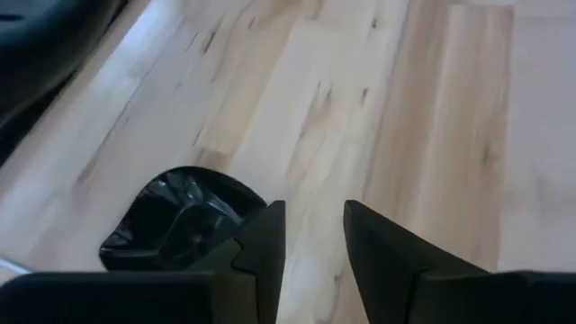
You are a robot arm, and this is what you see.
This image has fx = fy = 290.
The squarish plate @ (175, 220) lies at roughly 19.8 cm from the camera.
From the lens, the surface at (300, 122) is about 22.8 cm away.
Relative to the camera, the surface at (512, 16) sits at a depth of 22.8 cm.
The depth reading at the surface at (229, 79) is 26.6 cm.
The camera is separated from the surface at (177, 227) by 19.6 cm.
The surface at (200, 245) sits 18.9 cm from the camera.
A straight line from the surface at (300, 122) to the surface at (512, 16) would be 18.8 cm long.
